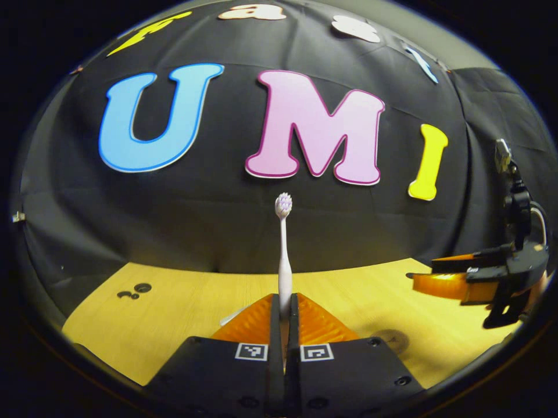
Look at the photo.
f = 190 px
Between point <240, 132> and point <395, 258>, the one lying at greater depth is point <395, 258>.
Between point <402, 142> and point <349, 273>, the one lying at greater depth is point <349, 273>.
Between point <206, 89> and point <394, 187>, the one lying at greater depth is point <394, 187>.
The camera is separated from point <170, 270> by 18.7in.
